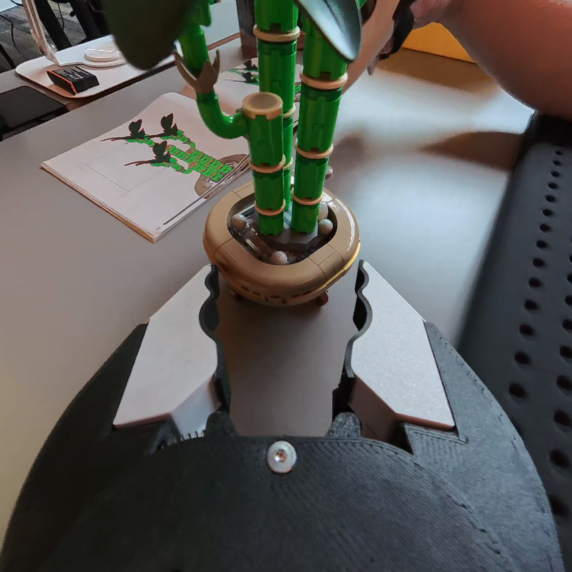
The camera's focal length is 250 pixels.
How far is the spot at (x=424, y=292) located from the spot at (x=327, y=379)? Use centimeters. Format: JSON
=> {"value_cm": 10.6}
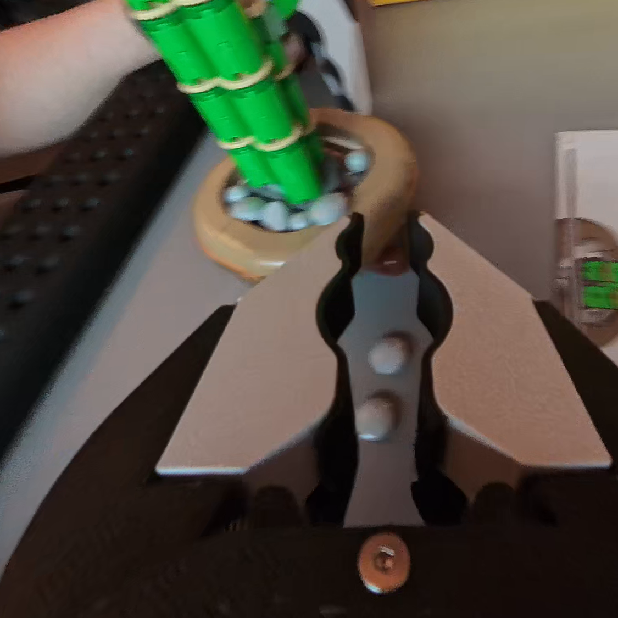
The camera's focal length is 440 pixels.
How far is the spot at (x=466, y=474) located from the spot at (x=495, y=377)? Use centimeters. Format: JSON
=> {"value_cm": 1.7}
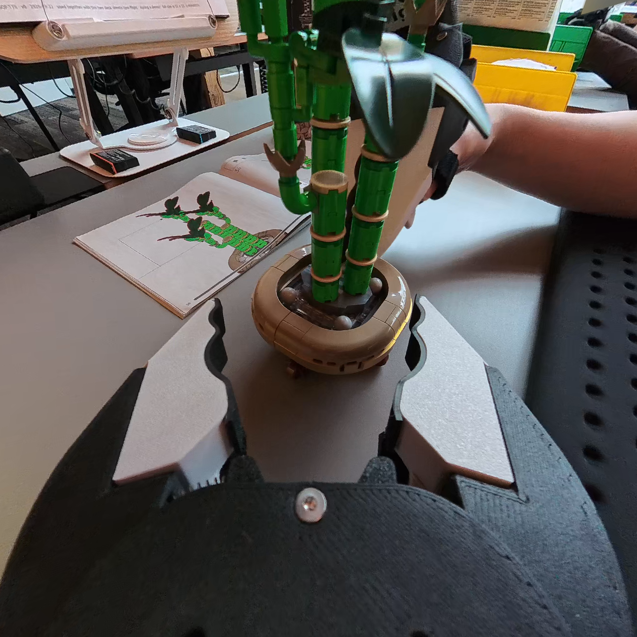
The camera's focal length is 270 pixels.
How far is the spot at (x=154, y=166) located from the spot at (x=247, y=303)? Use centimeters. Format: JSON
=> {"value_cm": 33.2}
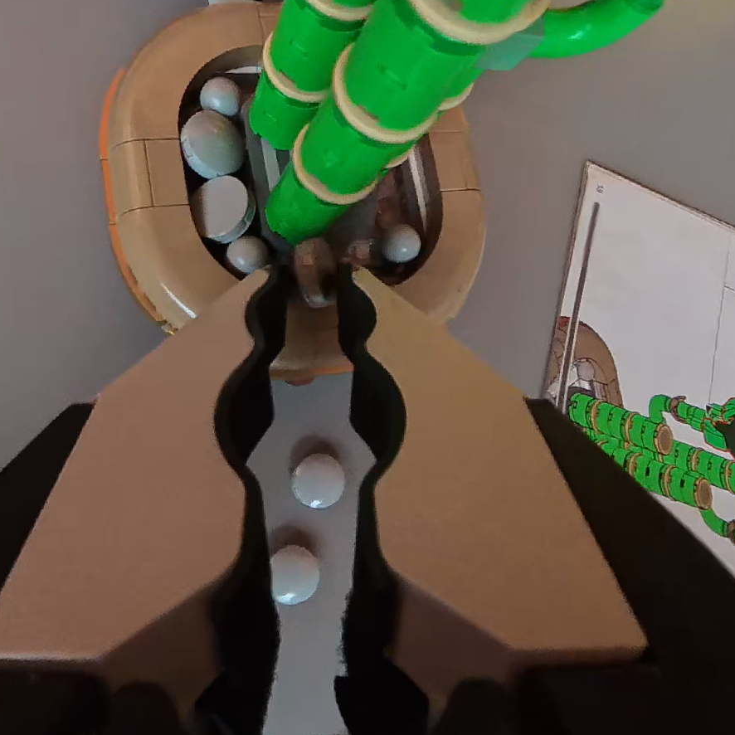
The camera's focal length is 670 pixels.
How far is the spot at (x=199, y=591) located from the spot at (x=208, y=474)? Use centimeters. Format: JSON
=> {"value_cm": 1.7}
